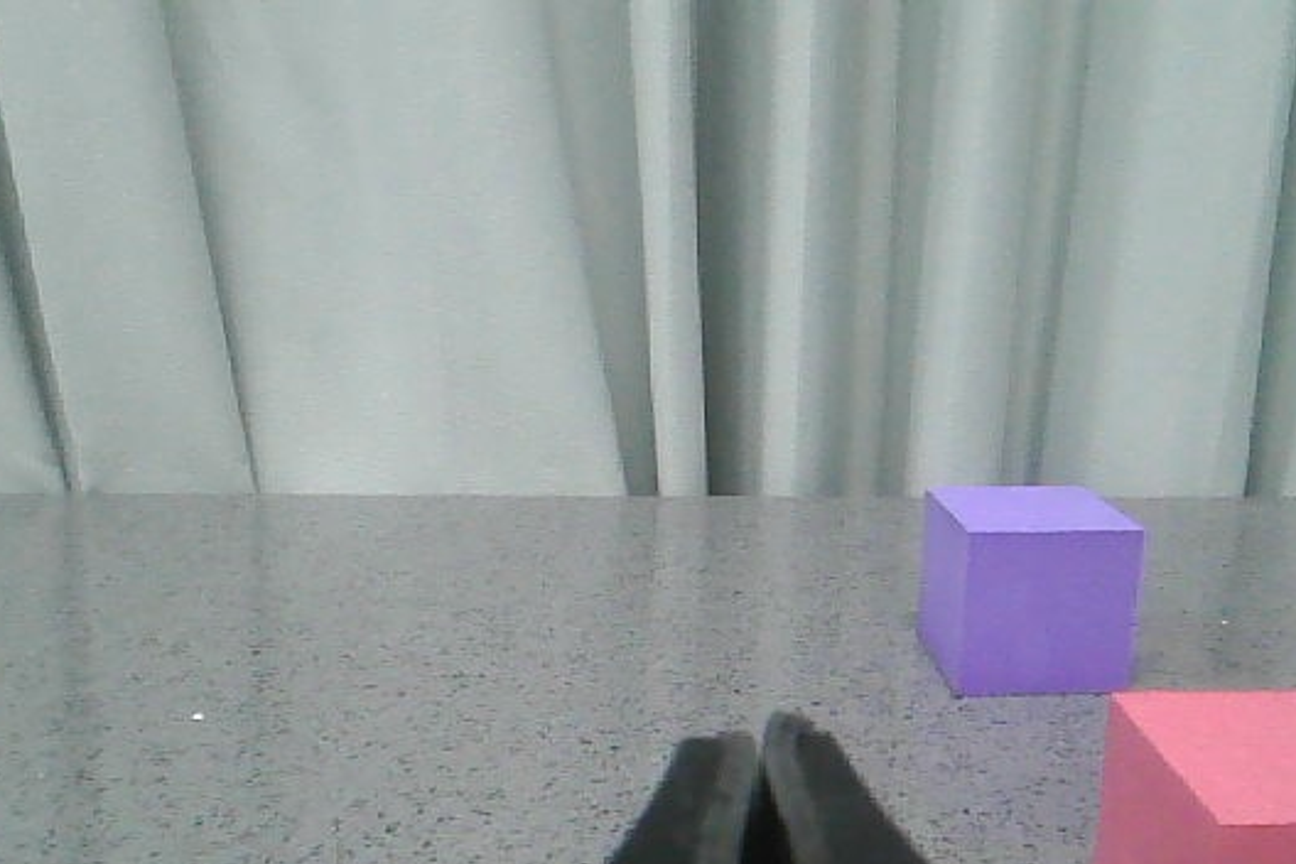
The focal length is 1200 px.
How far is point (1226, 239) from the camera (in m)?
0.650
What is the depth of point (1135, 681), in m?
0.432
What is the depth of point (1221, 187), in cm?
64.3
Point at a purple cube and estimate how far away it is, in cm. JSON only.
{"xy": [1032, 570], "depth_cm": 40.5}
